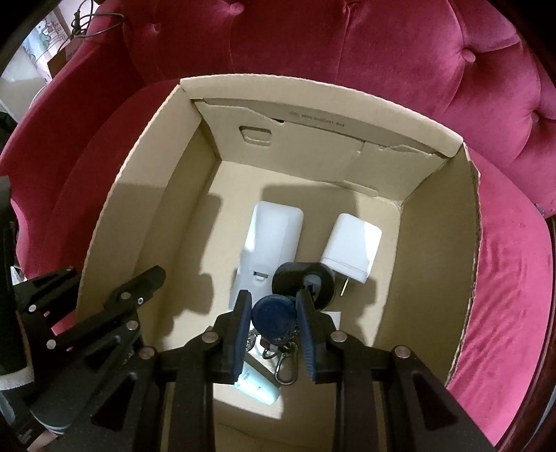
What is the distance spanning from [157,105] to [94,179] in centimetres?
17.5

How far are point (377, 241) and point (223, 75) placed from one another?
17.4 cm

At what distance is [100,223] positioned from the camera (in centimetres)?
9.7

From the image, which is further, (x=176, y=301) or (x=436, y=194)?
(x=176, y=301)

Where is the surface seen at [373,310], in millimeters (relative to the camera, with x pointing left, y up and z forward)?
(-91, -65, 176)

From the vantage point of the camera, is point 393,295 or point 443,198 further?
point 393,295

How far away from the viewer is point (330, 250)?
0.166 metres

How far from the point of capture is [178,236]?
192mm

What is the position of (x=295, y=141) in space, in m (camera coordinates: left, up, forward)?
(-0.018, 0.082, 0.164)

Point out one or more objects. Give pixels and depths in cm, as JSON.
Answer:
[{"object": "cardboard box", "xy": [441, 222], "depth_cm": 11.4}, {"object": "blue key fob", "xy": [273, 314], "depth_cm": 11.1}]

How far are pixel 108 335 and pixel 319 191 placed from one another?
20.8 cm

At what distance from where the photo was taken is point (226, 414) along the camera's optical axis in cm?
16.0

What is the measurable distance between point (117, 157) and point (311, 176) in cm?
30.5

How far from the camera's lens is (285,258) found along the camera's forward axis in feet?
0.583

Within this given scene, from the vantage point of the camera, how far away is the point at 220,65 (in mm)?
284

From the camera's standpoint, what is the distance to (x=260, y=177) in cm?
21.7

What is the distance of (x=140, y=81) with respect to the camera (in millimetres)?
328

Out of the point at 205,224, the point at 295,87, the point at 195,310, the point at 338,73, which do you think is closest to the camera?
the point at 295,87
